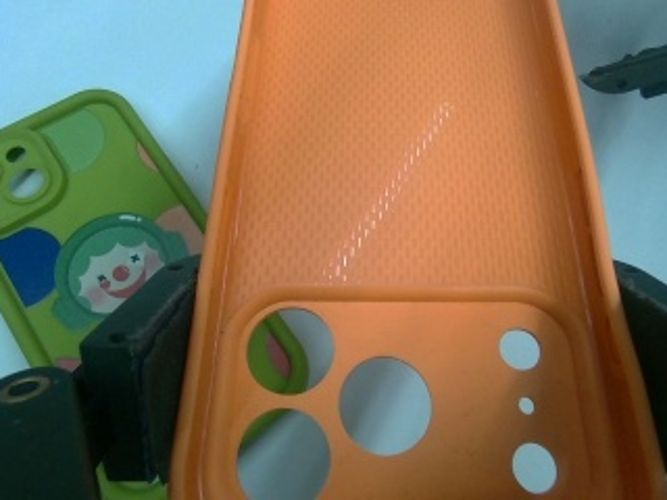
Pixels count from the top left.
What's the distance to pixel (x=513, y=73) from the camera position in inches? Leave out the unit. 3.9
Say the depth of pixel (x=524, y=388). Measure in inches. Leave out the unit. 2.9
please estimate depth for pixel (x=269, y=328)
Measure in inches. Leave out the unit. 6.3
Of pixel (x=605, y=59) and pixel (x=392, y=282), which one is farther from the camera? pixel (x=605, y=59)
distance camera pixel (x=607, y=196)
Measure in inches. Leave out the unit. 7.9
Depth to pixel (x=653, y=248), please. Measure in inches. Leave out the unit. 7.5
Estimate the real-world distance between pixel (x=653, y=248) and pixel (x=524, y=388). Measure in inches. Leave out the unit. 6.4
